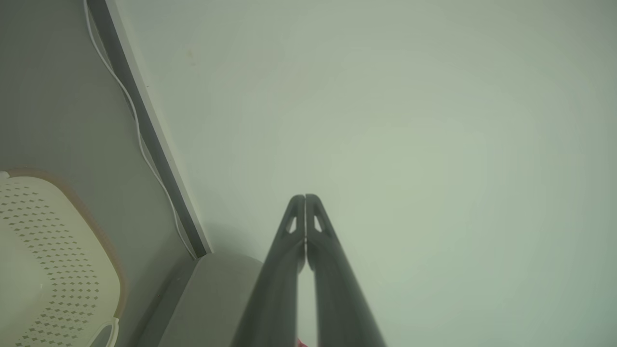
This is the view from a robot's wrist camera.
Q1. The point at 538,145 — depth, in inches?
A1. around 23.2 inches

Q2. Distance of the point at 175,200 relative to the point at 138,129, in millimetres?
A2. around 255 millimetres

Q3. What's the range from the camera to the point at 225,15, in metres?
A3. around 0.509 metres

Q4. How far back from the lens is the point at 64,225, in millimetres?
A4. around 346 millimetres

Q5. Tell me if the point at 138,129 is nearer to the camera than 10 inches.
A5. no

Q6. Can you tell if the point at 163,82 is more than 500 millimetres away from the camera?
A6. yes

